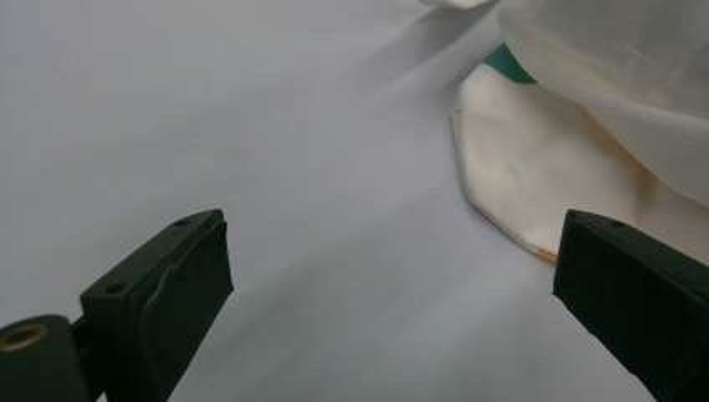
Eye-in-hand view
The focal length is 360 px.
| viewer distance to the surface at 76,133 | 5.6 in |
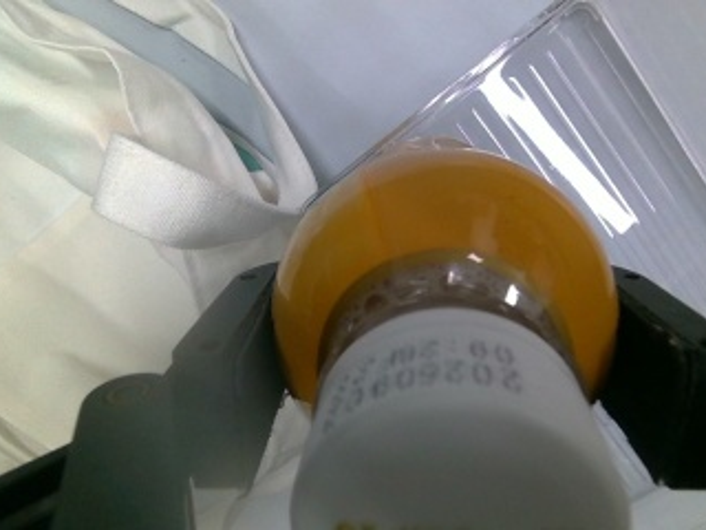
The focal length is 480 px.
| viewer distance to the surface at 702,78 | 8.2 in |
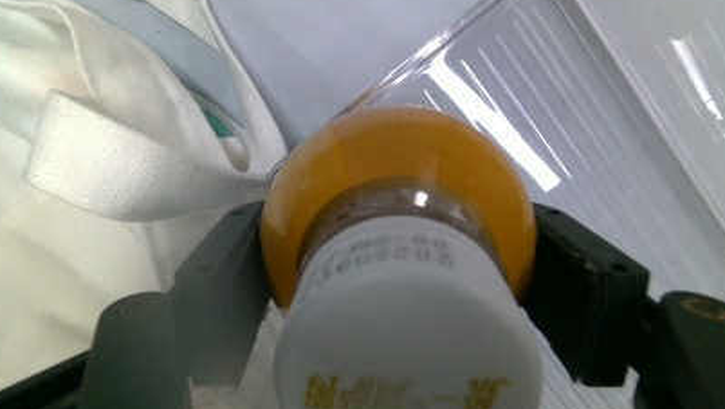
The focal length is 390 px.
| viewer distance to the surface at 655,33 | 7.3 in |
